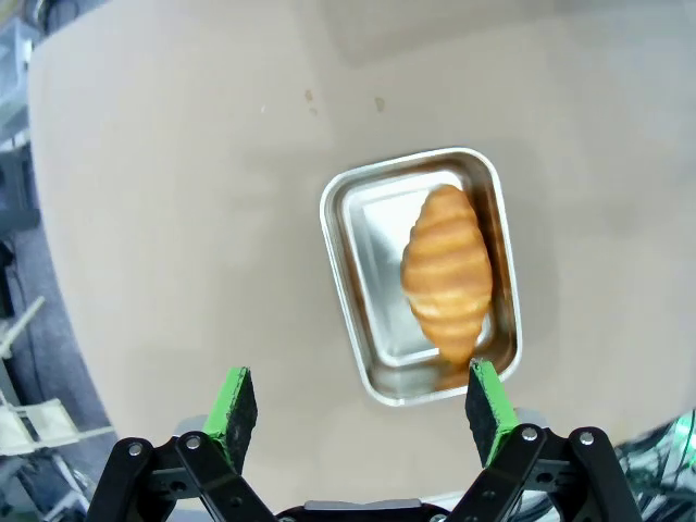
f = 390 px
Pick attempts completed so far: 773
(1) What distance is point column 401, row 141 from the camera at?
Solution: The z-distance from the camera to point column 401, row 141 is 12.0 in.
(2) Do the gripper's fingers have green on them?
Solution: Yes, both fingers have green on them.
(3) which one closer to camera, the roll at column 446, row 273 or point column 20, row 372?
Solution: Of the roll at column 446, row 273 and point column 20, row 372, the lower depth value goes to the roll at column 446, row 273.
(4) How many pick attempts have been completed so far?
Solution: 773 pick attempts
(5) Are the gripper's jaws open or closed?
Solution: The gripper's jaws are open.
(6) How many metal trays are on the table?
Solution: There is one metal tray on the table.
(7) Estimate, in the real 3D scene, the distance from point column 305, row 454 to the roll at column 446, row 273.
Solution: The straight-line distance between point column 305, row 454 and the roll at column 446, row 273 is 9.6 in.
